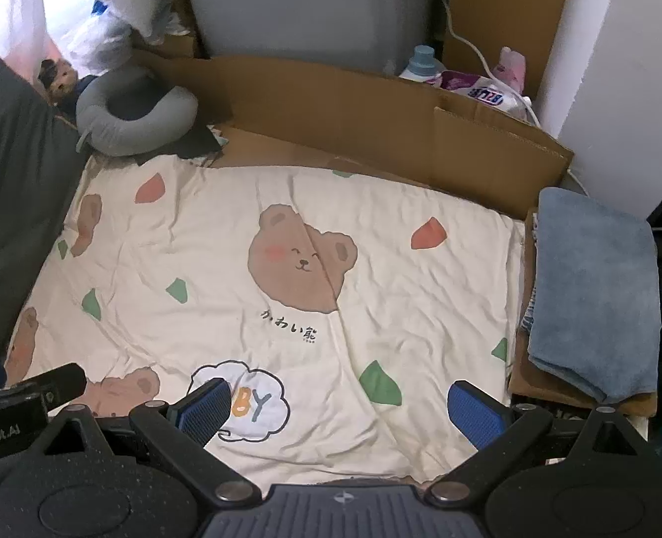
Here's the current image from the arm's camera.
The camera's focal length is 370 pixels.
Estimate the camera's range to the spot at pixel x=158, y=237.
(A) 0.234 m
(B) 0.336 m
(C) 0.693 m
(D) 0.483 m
(C)
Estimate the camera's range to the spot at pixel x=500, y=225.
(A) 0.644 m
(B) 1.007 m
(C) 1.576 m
(A)
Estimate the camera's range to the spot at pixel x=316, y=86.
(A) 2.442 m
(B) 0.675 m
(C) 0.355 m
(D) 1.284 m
(B)
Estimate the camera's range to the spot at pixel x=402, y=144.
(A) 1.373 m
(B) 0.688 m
(B)
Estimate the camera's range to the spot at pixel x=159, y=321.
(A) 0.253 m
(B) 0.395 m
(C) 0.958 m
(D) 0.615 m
(D)
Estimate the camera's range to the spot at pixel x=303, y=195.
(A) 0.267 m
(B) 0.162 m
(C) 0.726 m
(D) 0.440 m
(C)
